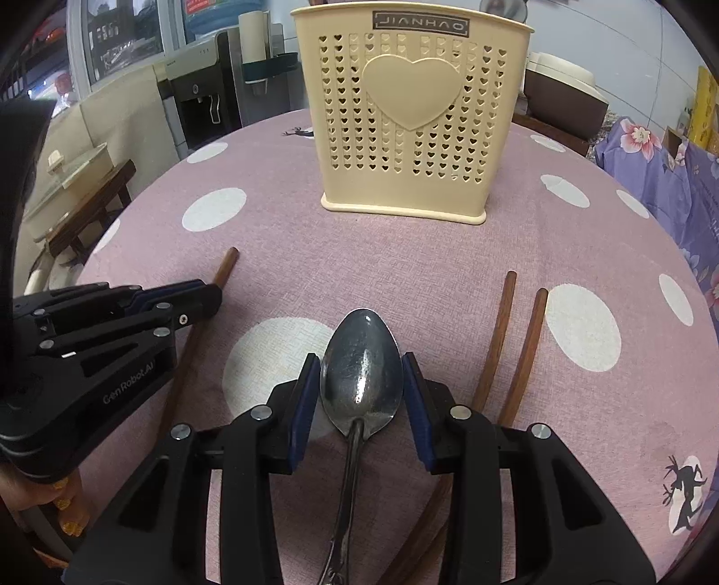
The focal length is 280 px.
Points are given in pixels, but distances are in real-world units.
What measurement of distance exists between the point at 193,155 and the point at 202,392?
15.25 inches

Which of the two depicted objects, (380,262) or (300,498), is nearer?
(300,498)

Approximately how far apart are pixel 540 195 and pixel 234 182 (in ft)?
1.065

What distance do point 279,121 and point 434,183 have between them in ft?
1.174

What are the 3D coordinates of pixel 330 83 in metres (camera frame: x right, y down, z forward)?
(-0.018, -0.124, 0.131)

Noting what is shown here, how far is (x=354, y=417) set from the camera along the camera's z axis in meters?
0.104

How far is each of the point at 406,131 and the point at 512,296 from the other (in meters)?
0.122

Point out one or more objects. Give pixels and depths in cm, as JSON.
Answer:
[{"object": "silver spoon", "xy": [361, 373], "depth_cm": 10.7}, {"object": "pink tablecloth", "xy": [449, 252], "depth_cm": 17.8}, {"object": "cream heart-perforated utensil holder", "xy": [410, 121], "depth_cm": 14.4}]

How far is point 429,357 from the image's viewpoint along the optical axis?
132mm

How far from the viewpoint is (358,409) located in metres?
0.103

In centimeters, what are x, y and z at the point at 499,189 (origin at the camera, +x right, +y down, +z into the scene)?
(13.7, -9.9, 23.3)

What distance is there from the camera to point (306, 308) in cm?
15.3

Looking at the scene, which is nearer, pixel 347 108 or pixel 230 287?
pixel 347 108

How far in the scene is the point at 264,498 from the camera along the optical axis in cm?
4.7

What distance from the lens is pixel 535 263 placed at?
0.170 meters

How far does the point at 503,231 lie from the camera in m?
0.193

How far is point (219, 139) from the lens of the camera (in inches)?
14.55

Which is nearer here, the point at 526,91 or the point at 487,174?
the point at 487,174
